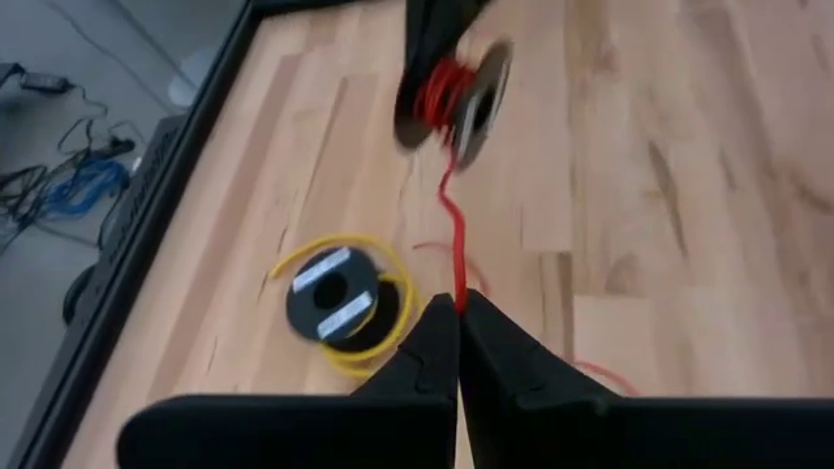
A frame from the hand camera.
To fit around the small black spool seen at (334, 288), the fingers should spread 2.6 inches.
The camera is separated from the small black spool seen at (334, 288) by 10.9 inches.
